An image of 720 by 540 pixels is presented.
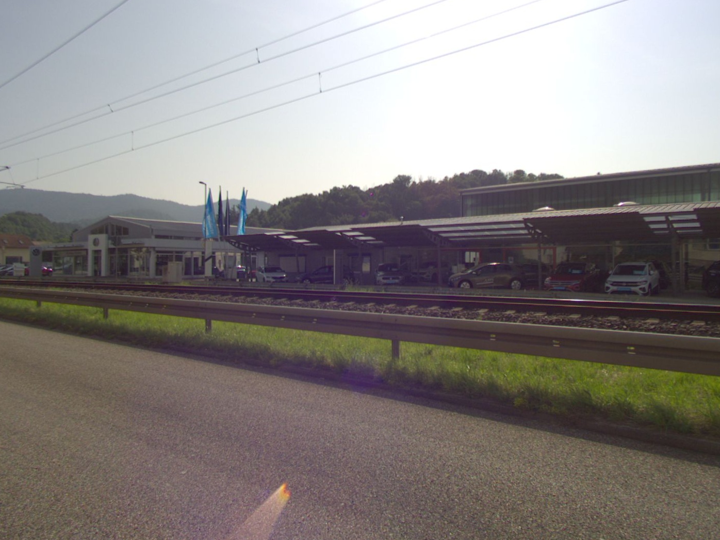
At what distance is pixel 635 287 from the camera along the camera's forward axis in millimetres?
22802

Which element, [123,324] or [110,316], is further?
[110,316]

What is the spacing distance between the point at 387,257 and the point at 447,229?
5.44 meters

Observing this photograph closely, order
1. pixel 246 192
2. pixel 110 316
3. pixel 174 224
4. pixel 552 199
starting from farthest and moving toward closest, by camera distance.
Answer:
pixel 174 224 > pixel 246 192 > pixel 552 199 > pixel 110 316

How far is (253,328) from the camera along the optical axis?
9257 millimetres

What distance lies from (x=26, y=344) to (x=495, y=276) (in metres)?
23.3

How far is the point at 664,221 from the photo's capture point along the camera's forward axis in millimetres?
23309

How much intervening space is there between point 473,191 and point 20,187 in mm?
34870

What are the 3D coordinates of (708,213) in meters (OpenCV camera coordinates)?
(14.29, -2.25, 21.58)

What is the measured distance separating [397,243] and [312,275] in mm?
6249

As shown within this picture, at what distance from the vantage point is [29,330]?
1150 cm

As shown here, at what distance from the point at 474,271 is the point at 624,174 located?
18.1 metres

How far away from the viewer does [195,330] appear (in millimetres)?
9519

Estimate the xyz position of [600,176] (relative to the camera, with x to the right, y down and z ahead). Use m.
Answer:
(20.37, -7.78, 44.24)

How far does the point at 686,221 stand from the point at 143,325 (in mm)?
22710

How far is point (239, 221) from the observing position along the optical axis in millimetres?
42899

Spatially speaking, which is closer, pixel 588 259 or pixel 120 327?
pixel 120 327

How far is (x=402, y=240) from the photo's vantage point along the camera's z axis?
33.3 meters

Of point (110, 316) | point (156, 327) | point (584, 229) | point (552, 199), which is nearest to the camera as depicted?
point (156, 327)

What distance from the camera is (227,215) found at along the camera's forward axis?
44888 mm

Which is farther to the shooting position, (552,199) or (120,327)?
(552,199)

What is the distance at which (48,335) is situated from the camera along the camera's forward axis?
10.5m

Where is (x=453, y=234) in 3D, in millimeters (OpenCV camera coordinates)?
(5328, -2007, 29650)
